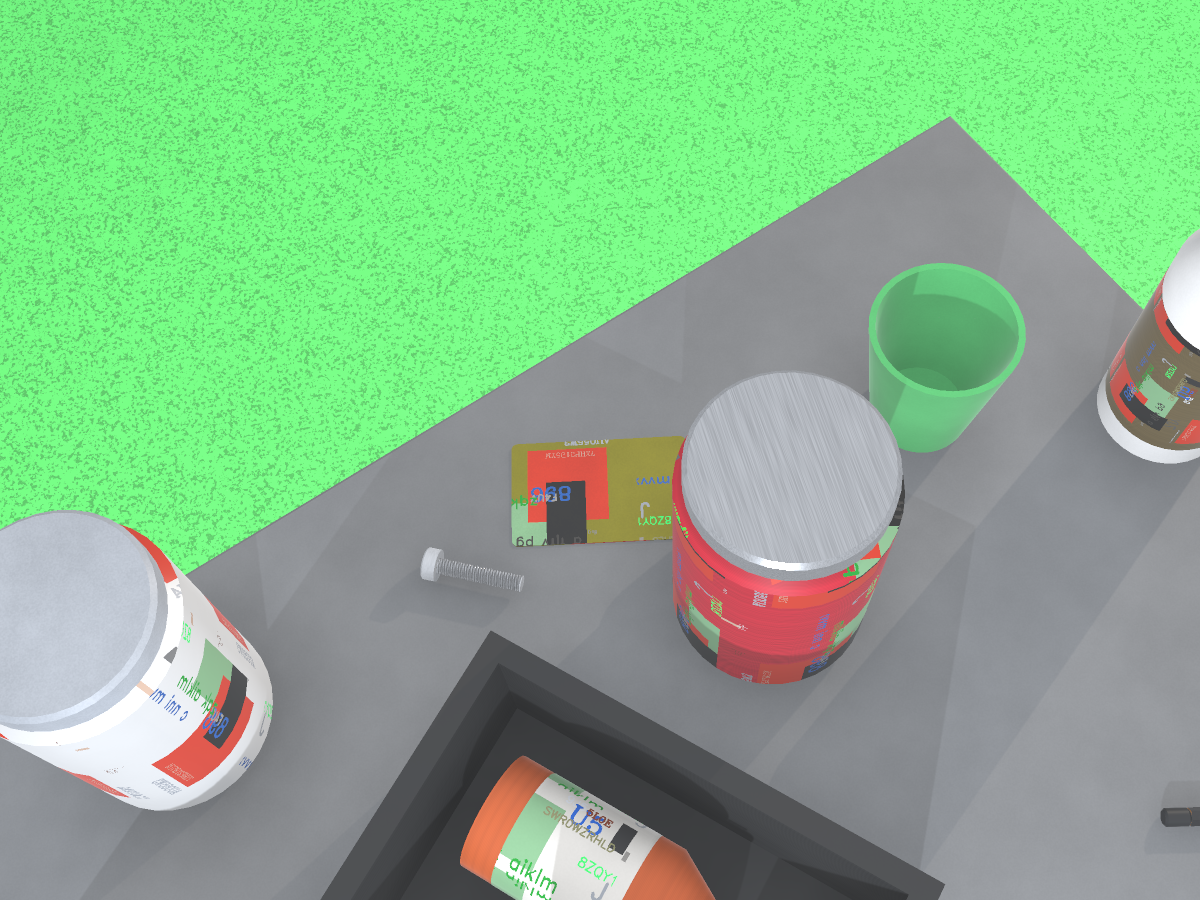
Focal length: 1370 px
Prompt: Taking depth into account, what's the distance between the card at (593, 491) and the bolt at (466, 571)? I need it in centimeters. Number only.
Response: 7.4

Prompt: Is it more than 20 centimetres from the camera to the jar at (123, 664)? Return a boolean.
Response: true

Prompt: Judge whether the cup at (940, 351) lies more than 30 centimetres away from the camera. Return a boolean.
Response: true

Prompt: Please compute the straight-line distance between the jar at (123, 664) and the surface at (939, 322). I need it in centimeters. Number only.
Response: 39.2

